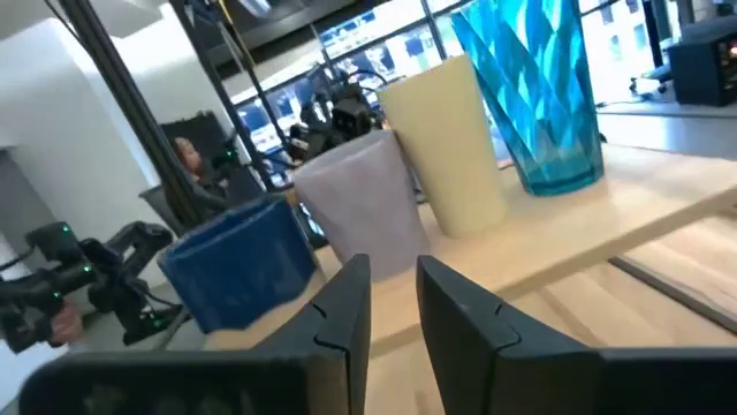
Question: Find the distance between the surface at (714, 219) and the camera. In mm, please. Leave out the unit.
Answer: 416

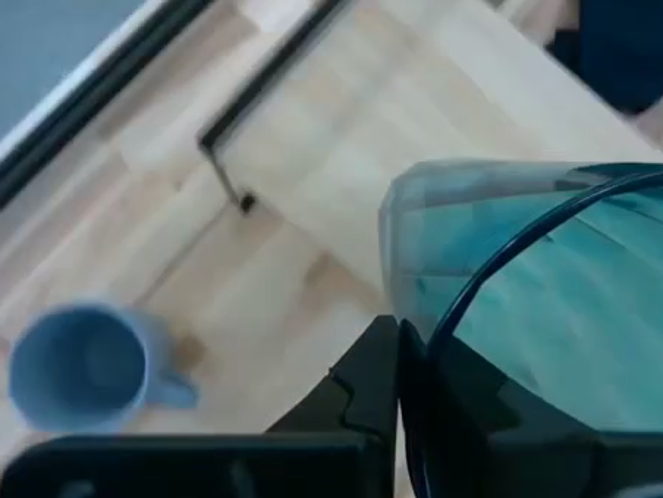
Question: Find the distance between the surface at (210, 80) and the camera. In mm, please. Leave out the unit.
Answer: 464

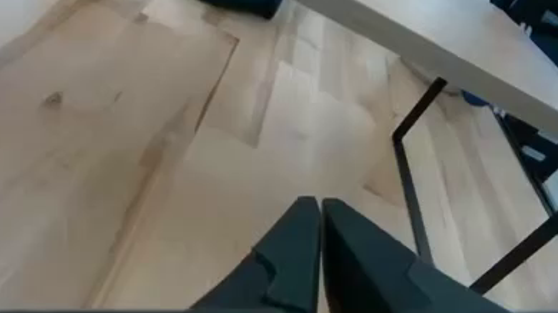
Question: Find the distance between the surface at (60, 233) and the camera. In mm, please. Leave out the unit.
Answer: 215

